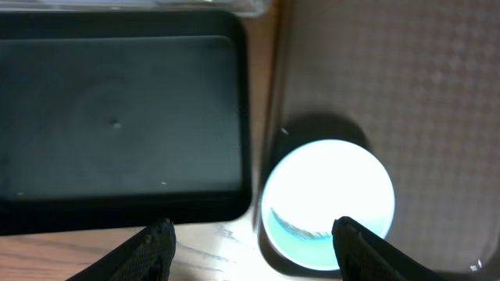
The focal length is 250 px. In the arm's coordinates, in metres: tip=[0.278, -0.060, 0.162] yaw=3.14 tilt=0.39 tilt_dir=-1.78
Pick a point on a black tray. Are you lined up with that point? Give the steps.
Black tray: at (126, 137)
Where the gripper would land: (237, 160)
Gap right in the image ≈ -0.113 m
Gap up in the image ≈ 0.024 m
Image right, in the arm's axes = (cos(yaw), sin(yaw)) = (cos(3.14), sin(3.14)) = (-1.000, 0.002)
Image up, in the arm's axes = (-sin(yaw), cos(yaw)) = (-0.002, -1.000)
Move = gap right × image right + gap up × image up = -0.113 × (-1.000, 0.002) + 0.024 × (-0.002, -1.000) = (0.113, -0.024) m
Target = tip + move = (0.278, -0.060) + (0.113, -0.024) = (0.391, -0.084) m
Length of the move = √(0.113² + (-0.024)²) = 0.116 m
Lined up (within 0.02 m)? 0.116 ≥ 0.02, so no
